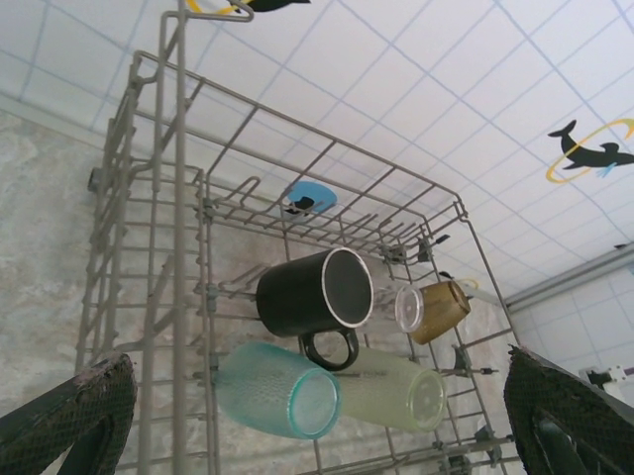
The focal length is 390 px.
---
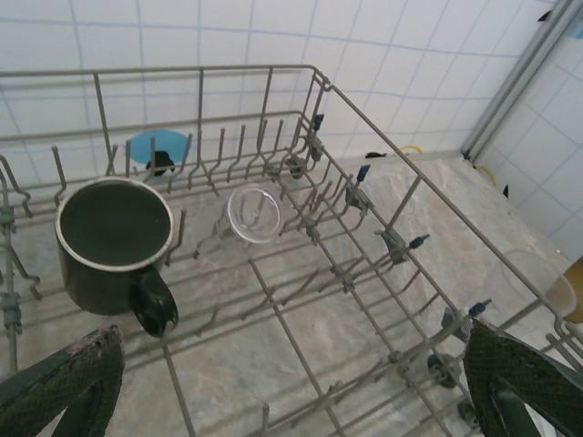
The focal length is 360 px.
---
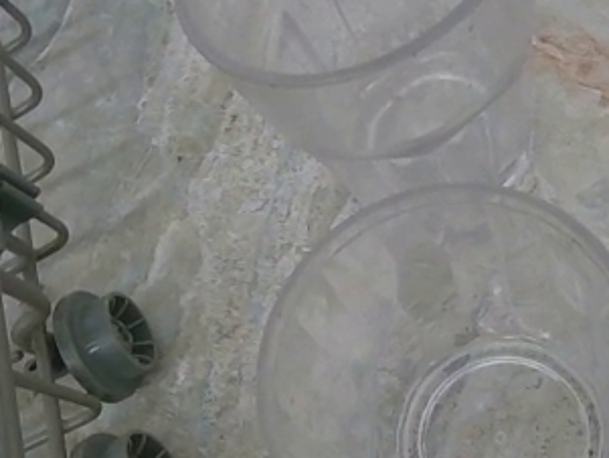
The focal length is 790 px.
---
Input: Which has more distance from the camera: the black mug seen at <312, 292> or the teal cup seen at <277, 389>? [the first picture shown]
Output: black mug
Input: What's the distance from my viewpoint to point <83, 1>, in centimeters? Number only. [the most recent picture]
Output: 35.4
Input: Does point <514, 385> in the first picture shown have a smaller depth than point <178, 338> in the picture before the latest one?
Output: Yep
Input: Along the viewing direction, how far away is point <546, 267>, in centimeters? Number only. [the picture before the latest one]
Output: 40.9
